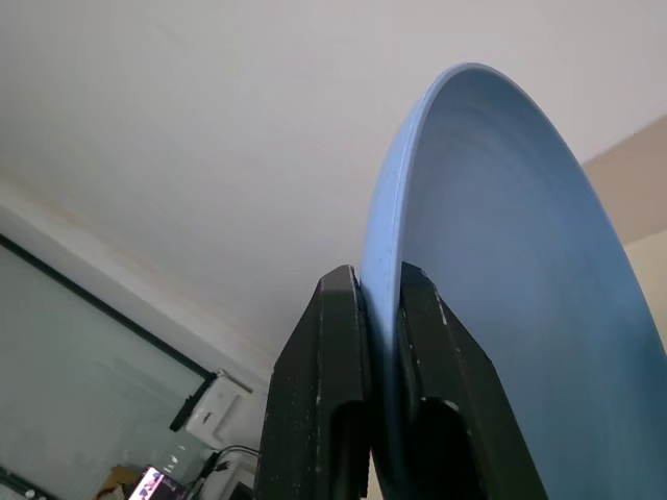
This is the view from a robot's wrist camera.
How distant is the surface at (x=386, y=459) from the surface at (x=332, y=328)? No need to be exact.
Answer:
2 cm
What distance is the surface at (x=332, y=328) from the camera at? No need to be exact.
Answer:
7 cm
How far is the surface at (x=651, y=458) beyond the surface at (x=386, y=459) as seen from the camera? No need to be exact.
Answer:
9 cm
